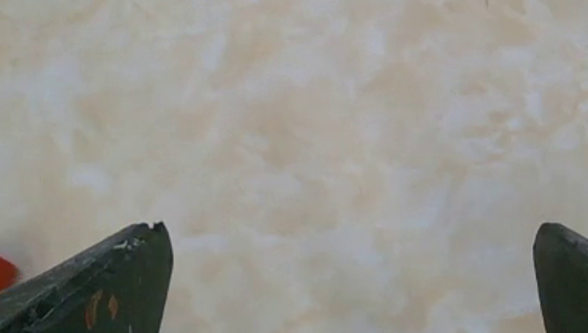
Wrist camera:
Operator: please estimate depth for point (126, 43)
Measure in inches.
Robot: ~14.2 inches
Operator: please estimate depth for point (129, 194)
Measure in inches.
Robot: ~12.4 inches
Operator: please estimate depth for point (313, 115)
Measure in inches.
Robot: ~12.4 inches
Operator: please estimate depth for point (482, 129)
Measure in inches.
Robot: ~11.5 inches
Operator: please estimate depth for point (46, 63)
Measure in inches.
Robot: ~14.4 inches
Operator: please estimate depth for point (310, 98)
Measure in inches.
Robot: ~12.6 inches
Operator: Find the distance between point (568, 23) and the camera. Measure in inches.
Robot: ~12.2 inches
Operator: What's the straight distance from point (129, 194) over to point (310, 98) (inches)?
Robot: ~3.7 inches
